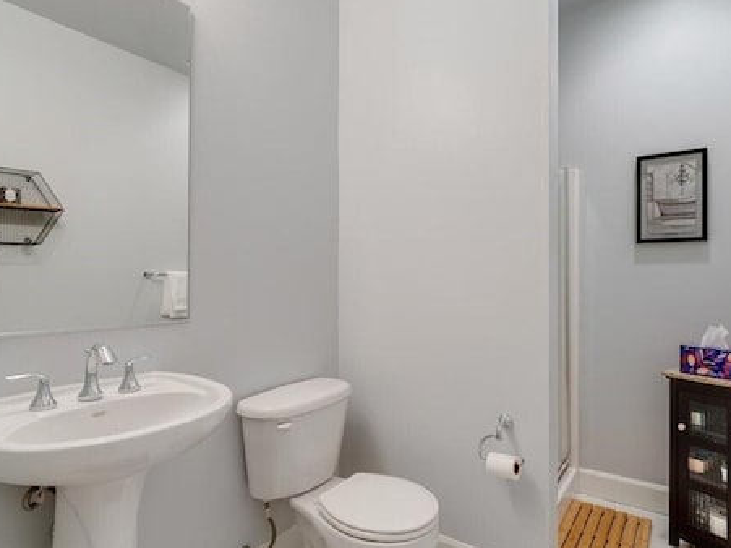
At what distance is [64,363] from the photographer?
127 cm

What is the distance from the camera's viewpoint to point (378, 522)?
1.33m

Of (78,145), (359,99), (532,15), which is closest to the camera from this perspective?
(78,145)

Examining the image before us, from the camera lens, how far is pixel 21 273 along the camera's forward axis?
4.00 ft

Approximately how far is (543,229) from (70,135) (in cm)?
152

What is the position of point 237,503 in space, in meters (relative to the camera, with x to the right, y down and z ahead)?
(-0.47, 0.86, 1.66)

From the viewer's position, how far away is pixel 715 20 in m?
2.03

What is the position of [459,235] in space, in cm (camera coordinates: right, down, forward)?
(38, -15, 174)

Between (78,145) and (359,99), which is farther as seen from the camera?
(359,99)

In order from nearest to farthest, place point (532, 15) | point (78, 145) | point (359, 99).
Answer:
point (78, 145), point (532, 15), point (359, 99)

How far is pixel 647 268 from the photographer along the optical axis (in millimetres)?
2193

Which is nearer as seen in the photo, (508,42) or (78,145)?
(78,145)

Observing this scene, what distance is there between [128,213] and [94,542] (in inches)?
35.6

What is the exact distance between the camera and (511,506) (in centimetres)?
160

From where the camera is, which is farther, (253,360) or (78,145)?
(253,360)

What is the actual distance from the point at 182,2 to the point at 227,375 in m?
1.29

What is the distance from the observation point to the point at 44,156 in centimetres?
127

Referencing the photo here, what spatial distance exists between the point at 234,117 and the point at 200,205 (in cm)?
37

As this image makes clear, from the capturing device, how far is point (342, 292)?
209 centimetres

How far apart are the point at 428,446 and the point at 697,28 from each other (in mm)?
2400

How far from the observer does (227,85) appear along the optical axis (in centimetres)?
165

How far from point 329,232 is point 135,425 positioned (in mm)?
1117

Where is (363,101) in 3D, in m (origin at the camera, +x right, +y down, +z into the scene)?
(0.00, -0.79, 2.02)
